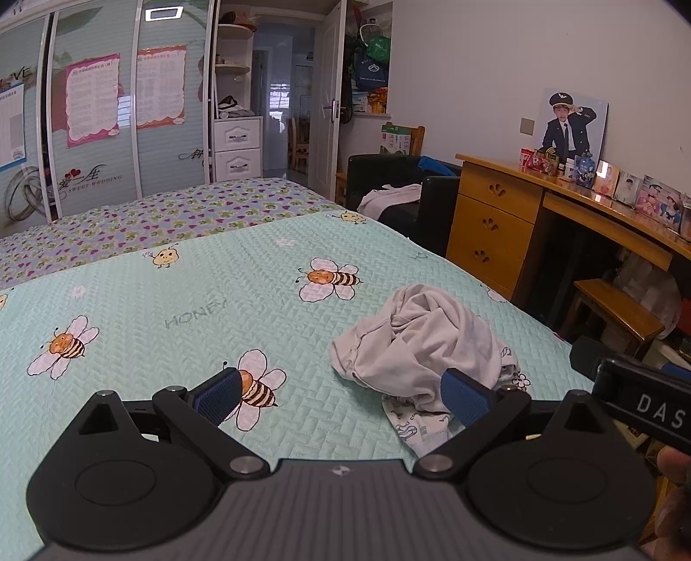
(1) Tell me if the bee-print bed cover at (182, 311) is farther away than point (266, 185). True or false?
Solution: False
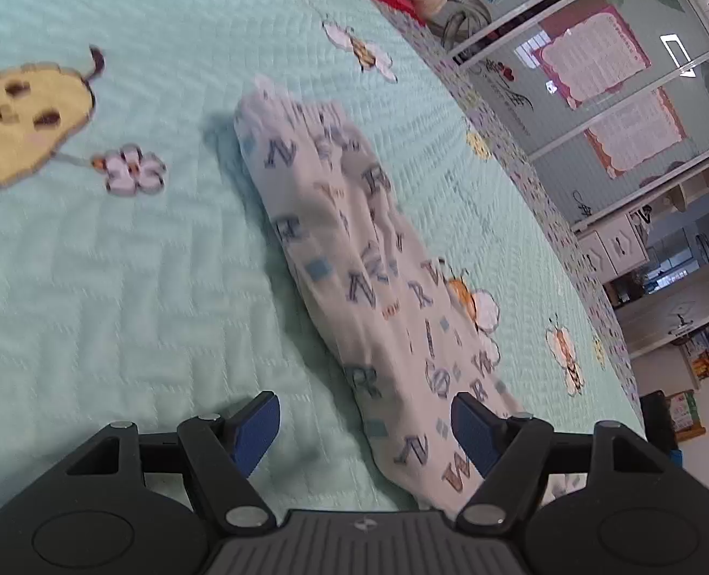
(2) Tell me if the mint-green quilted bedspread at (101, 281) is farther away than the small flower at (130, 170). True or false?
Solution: False
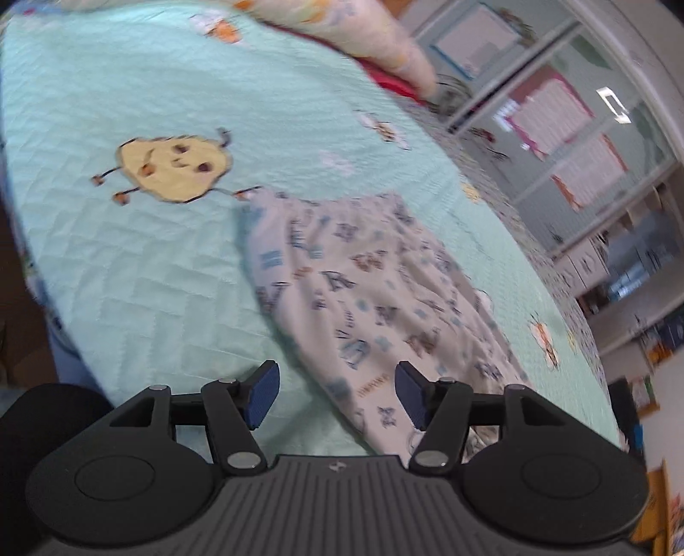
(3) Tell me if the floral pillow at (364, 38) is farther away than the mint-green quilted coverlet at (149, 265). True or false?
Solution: True
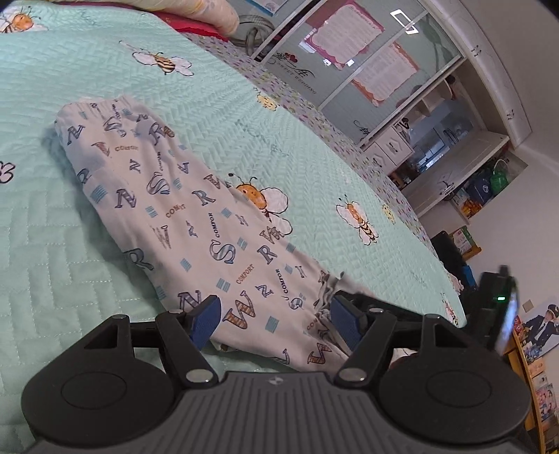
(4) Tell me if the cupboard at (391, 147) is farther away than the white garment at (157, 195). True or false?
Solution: True
